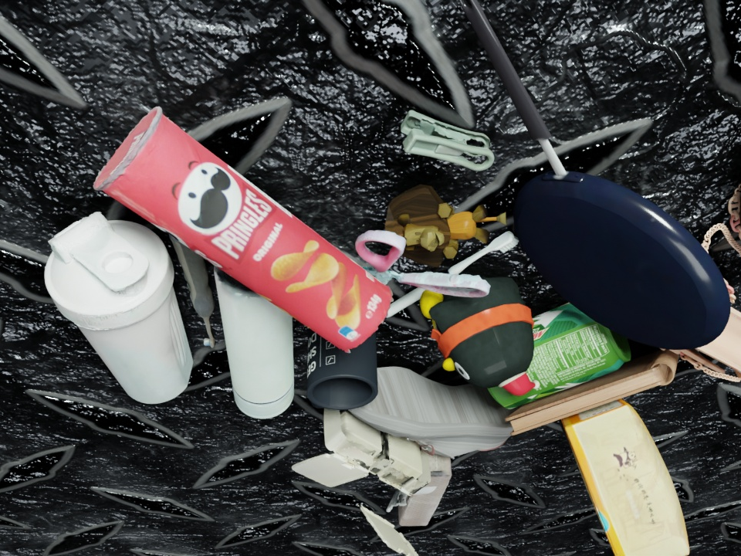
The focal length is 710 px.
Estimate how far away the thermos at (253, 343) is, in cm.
69.7
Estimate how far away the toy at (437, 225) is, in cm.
59.2
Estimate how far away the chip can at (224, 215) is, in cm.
55.2
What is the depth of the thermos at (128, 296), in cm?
63.5
